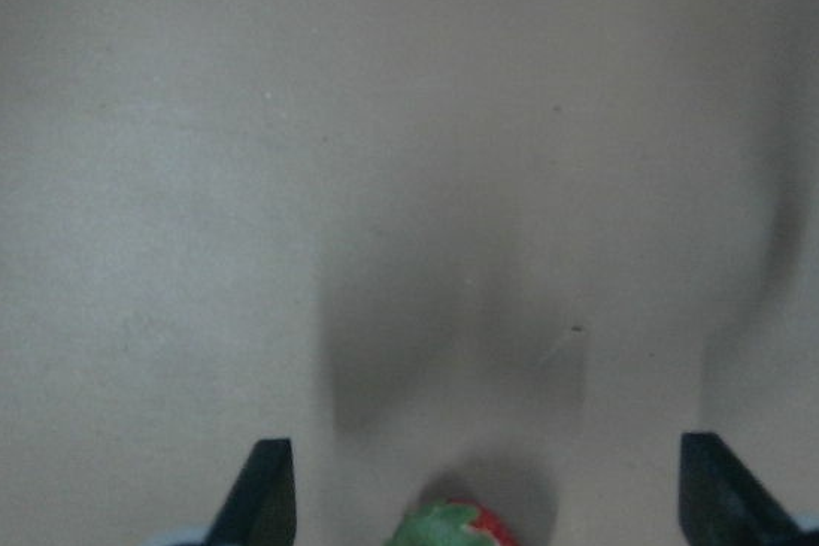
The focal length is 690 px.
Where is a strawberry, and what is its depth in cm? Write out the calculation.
Location: (446, 533)
Opposite edges: (396, 531), (509, 531)
Apparent span = 509 − 396 = 113 px
Real span ≈ 2.6 cm
Depth = focal length × real span / apparent span = 690 × 2.6 / 113 = 15.9 cm
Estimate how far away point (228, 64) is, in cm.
14.0
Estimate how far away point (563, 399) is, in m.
0.15
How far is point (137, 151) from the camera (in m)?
0.14
